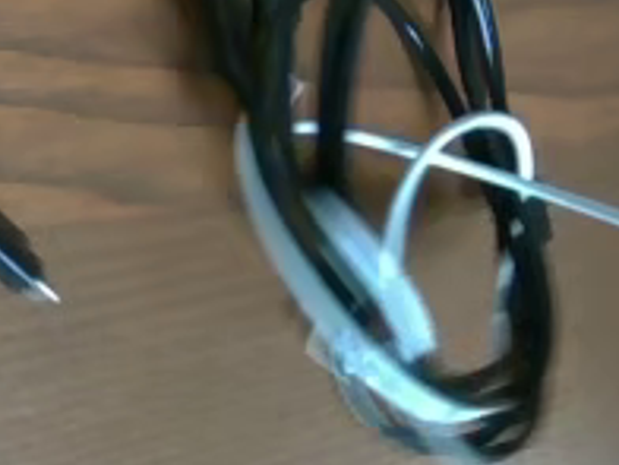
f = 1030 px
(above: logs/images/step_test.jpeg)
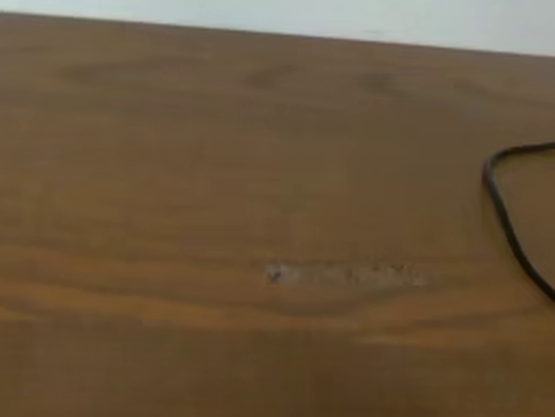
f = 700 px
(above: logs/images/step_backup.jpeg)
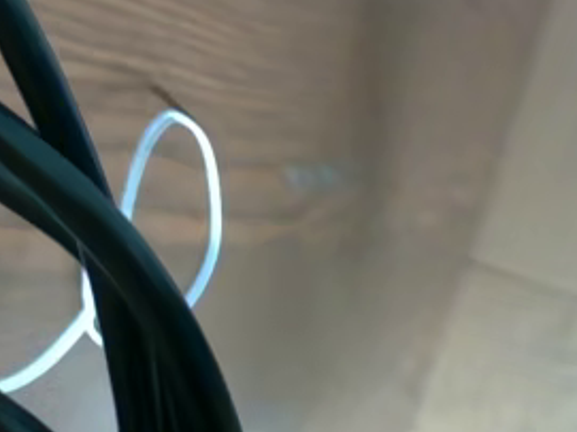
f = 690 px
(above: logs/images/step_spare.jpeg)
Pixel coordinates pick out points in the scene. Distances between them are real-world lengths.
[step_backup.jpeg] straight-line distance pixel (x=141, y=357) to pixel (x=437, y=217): 19.5 cm.
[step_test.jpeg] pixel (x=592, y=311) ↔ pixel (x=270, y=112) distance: 17.8 cm.
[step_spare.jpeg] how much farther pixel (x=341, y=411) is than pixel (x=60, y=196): 57.9 cm.
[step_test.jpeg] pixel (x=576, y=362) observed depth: 39.6 cm.
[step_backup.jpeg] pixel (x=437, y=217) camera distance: 41.7 cm.
